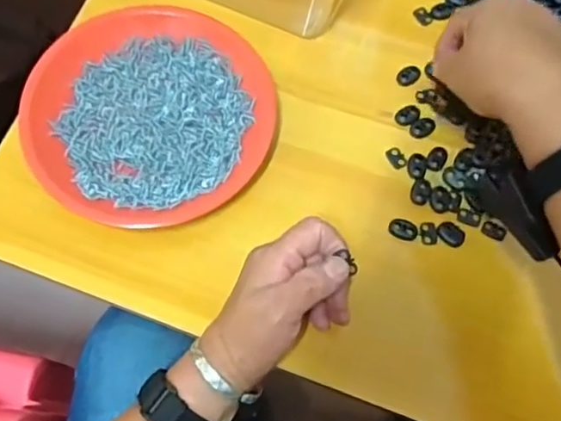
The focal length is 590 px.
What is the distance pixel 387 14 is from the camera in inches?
21.18

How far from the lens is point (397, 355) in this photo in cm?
59.4

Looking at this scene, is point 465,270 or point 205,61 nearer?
point 205,61

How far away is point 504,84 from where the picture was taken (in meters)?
0.383

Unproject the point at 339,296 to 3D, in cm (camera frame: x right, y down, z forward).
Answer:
(4.0, 5.8, 39.6)

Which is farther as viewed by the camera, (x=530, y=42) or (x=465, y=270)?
(x=465, y=270)

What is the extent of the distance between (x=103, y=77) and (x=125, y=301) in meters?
0.187

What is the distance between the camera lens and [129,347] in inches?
16.90

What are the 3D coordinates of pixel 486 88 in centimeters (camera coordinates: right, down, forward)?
(13.3, -7.9, 39.1)

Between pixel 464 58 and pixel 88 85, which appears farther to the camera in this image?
pixel 88 85

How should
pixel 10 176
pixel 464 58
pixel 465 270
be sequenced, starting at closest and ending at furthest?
pixel 464 58 → pixel 10 176 → pixel 465 270

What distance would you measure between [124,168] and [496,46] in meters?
0.279

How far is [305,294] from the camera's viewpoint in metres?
0.355

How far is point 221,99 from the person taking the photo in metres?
0.479

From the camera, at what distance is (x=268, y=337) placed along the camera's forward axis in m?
0.353

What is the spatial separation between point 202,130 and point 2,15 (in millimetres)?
489

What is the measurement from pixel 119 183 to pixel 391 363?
1.078ft

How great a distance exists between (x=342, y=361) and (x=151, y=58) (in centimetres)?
35.2

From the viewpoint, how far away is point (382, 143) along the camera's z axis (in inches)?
19.14

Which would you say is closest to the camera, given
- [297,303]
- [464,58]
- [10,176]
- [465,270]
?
[297,303]

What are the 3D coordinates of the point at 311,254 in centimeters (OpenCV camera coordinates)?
(2.0, 2.9, 38.2)

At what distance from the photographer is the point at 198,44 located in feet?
1.629
